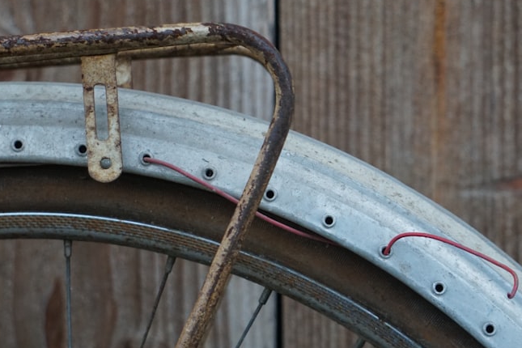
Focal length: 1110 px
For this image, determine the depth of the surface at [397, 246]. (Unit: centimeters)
I'd estimate 54.4 centimeters.
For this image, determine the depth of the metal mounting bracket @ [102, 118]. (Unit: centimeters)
I'd estimate 54.6 centimeters.
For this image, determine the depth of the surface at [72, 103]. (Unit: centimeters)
I'd estimate 55.6 centimeters.
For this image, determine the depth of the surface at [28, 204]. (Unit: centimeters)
I'd estimate 56.6 centimeters.
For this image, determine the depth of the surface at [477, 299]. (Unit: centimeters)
I'd estimate 54.2 centimeters.
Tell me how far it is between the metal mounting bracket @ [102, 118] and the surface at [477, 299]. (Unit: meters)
~0.204 meters
